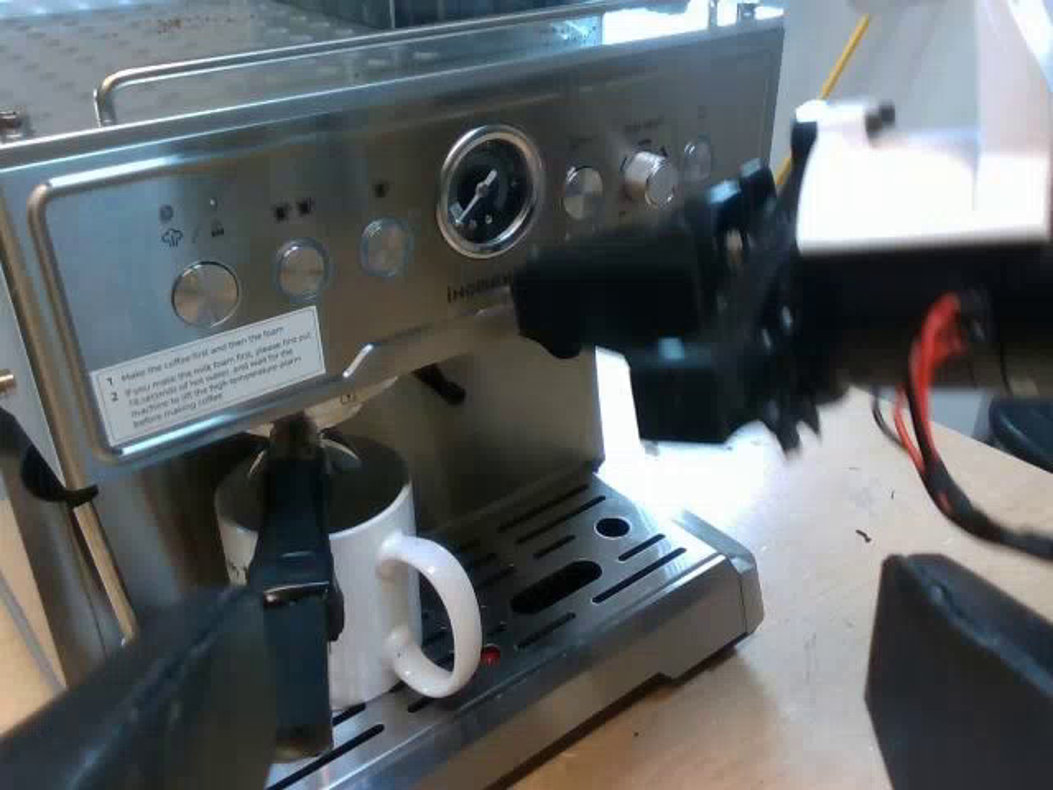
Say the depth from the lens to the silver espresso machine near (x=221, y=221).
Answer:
28.1 centimetres
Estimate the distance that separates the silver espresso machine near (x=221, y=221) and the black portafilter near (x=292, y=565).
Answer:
10.2 centimetres
